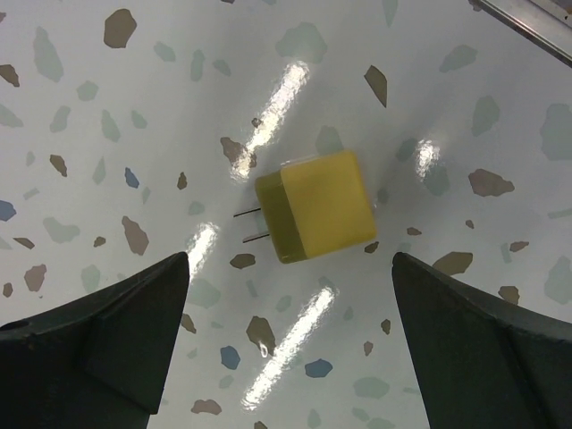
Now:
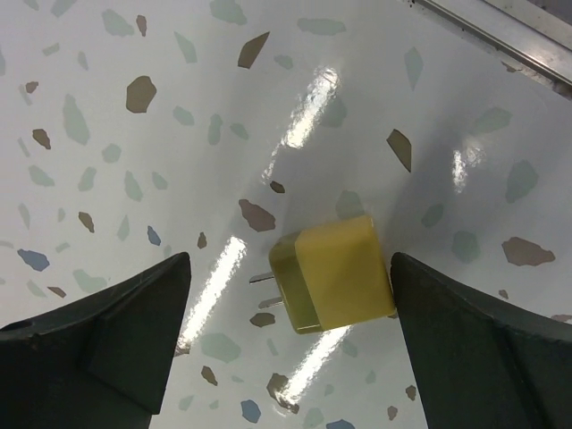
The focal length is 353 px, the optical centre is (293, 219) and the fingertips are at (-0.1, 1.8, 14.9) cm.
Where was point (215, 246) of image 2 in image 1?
[196, 186]
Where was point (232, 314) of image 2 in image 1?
[213, 256]
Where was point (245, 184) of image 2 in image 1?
[226, 122]
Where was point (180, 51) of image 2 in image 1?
out of view
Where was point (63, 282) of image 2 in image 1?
[32, 232]
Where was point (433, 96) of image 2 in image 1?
[407, 33]
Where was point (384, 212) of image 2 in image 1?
[362, 146]
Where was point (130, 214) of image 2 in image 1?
[106, 156]
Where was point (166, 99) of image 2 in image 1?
[147, 34]
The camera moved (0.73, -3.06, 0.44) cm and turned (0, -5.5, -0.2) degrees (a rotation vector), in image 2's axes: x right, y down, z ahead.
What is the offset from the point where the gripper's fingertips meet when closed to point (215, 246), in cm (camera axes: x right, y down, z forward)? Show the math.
Match in image 1: (196, 186)
Lens distortion: small
With the camera's turn undone = (196, 186) rotated by (0, 5.5, 0.2) degrees = (232, 186)
Parallax in y = 186 − 246 = -60 px
Pixels from centre = 186 − 219 = -33 px
Depth = (focal length × move down − pixels from centre × move ahead) / parallax = (353 × (-3.06) − (-33) × 0.44) / (-60) = (-1080.18 − (-14.52)) / (-60) = -1065.66 / (-60) = 17.8 cm
Right of the camera = (x − centre x) × depth / focal length = (215 − 293) × 17.8 / 353 = -3.9 cm
Down from the camera = (y − centre y) × depth / focal length = (246 − 219) × 17.8 / 353 = 1.4 cm
From the fingertips = (right, down, depth) − fingertips = (-3.9, 1.4, 17.8) − (-0.1, 1.8, 14.9) = (-3.8, -0.4, 2.9) cm
If I closed now, would that point be between the fingertips? no
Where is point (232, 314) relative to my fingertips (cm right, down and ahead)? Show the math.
Match in image 1: (213, 256)
Lens distortion: small
With the camera's turn undone = (213, 256) rotated by (0, 5.5, 0.2) degrees = (248, 255)
Parallax in y = 255 − 314 = -59 px
Pixels from centre = 255 − 219 = 36 px
Depth = (focal length × move down − pixels from centre × move ahead) / parallax = (353 × (-3.06) − 36 × 0.44) / (-59) = (-1080.18 − 15.84) / (-59) = -1096.02 / (-59) = 18.6 cm
Right of the camera = (x − centre x) × depth / focal length = (232 − 293) × 18.6 / 353 = -3.2 cm
Down from the camera = (y − centre y) × depth / focal length = (314 − 219) × 18.6 / 353 = 5.0 cm
From the fingertips = (right, down, depth) − fingertips = (-3.2, 5.0, 18.6) − (-0.1, 1.8, 14.9) = (-3.1, 3.2, 3.7) cm
If I closed now, would that point be between the fingertips? no
